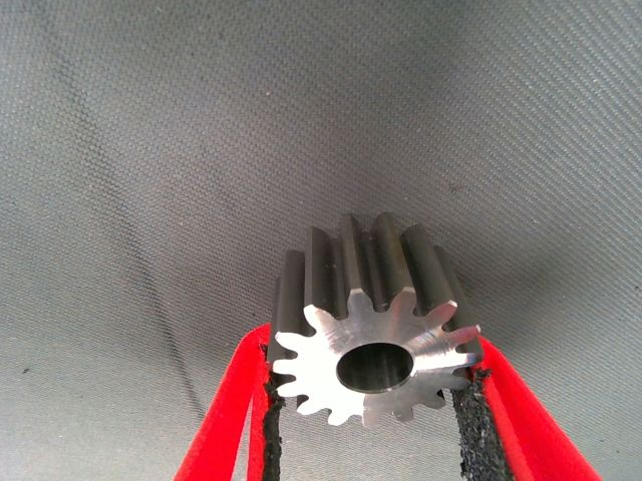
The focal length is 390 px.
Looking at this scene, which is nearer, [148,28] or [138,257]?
[148,28]

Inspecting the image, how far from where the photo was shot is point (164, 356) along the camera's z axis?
10.7cm

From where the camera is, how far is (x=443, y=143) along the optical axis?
0.07 m

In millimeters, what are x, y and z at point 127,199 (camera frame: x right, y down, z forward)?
(-41, -9, 79)

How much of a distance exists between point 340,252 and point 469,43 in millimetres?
44

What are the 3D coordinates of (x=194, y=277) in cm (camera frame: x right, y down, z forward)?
(-3.1, 0.8, 9.1)

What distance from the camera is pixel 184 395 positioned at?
4.64 inches

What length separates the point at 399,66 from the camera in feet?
0.22

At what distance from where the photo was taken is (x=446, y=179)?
7.9 centimetres

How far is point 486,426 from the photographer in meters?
0.07

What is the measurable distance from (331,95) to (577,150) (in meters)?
0.05

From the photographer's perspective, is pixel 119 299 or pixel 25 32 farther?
pixel 119 299

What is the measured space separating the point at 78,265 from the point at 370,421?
75 millimetres

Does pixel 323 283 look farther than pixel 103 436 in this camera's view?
No

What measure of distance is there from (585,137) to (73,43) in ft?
0.31

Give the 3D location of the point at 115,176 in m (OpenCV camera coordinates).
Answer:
(-0.042, -0.013, 0.077)

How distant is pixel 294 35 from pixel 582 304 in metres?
0.10

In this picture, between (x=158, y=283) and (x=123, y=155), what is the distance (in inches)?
1.25

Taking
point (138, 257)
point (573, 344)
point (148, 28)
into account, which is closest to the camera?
point (148, 28)

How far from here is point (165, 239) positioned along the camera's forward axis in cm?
8.5

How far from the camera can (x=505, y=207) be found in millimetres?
83

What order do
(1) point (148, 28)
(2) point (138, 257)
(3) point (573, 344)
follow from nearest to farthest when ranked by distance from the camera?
(1) point (148, 28) < (2) point (138, 257) < (3) point (573, 344)

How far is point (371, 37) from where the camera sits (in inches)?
2.53
